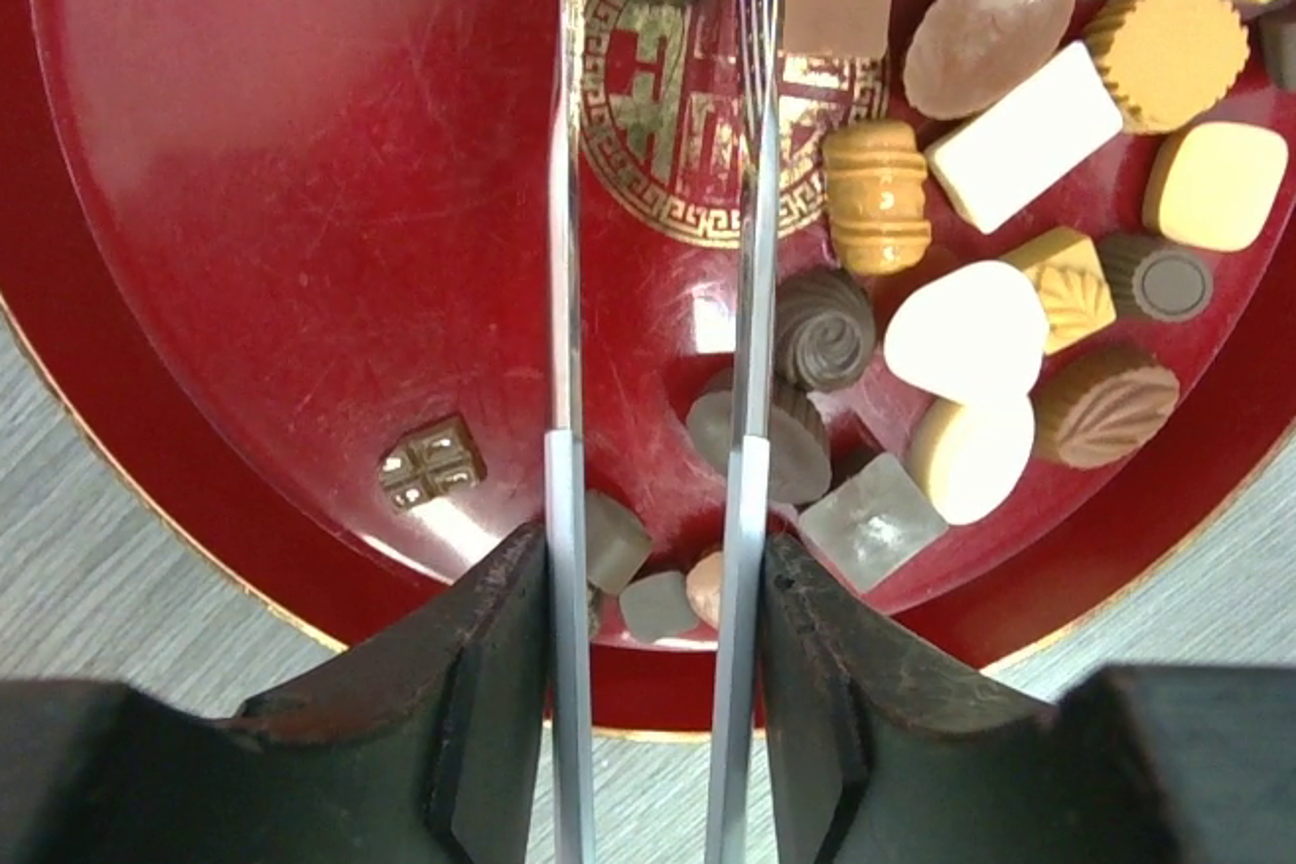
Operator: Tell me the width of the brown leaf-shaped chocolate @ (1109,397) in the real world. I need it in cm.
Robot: My estimate is 3.4 cm.
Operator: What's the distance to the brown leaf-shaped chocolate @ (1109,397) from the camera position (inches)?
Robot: That's 7.8 in.
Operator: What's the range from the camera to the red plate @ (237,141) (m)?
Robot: About 0.179 m from the camera.
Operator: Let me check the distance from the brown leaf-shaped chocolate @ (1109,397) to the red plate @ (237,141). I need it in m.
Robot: approx 0.202 m
